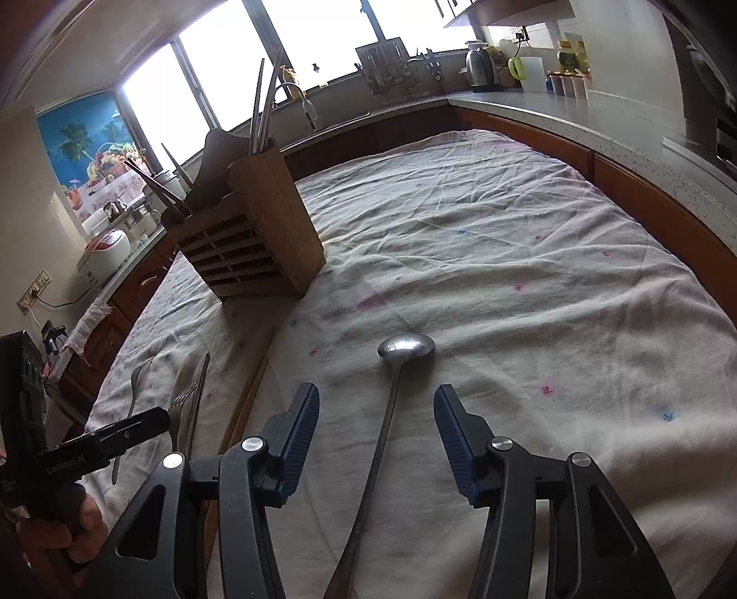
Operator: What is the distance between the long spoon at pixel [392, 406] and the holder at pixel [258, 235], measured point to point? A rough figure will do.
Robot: About 7 in
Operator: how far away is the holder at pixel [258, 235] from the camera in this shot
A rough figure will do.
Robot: About 9 in
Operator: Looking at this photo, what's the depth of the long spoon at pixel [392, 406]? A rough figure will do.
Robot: About 6 in
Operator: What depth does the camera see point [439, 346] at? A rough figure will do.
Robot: About 7 in
